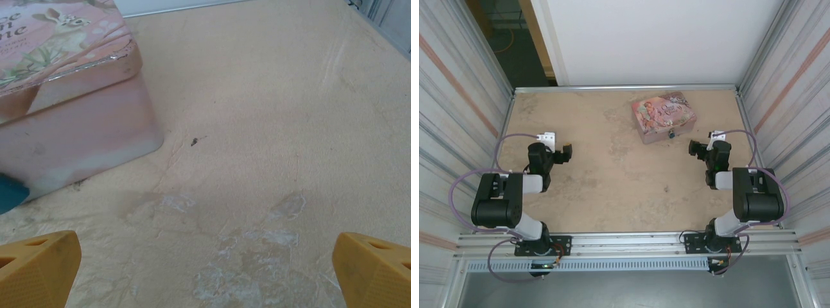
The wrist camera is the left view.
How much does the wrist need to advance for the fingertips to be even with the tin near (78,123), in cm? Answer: 7.9 cm in the pointing direction.
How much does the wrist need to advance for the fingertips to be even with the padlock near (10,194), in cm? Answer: 6.3 cm in the pointing direction.
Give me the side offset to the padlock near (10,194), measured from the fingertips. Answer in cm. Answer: That's 12.8 cm to the left.
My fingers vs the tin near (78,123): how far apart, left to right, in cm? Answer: I'd say 8.0 cm to the left.
